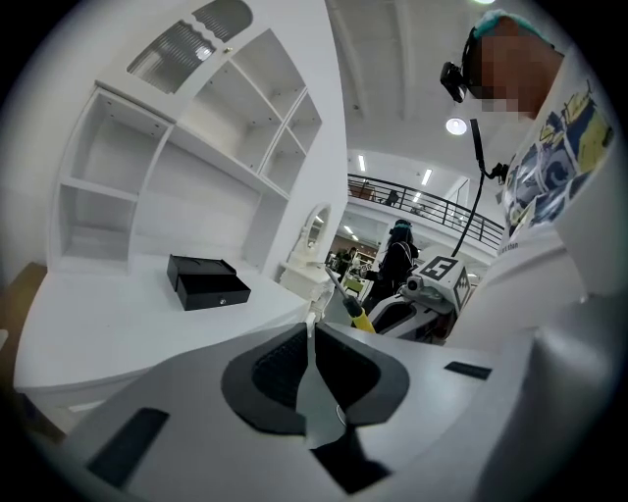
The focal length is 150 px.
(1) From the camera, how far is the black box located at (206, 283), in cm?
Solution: 45.2 cm
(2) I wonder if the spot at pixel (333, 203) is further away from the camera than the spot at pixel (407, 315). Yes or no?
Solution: yes
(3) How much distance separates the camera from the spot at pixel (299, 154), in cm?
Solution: 83.6 cm
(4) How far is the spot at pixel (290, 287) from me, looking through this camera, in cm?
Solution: 134.0 cm
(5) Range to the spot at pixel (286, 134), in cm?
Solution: 66.4 cm
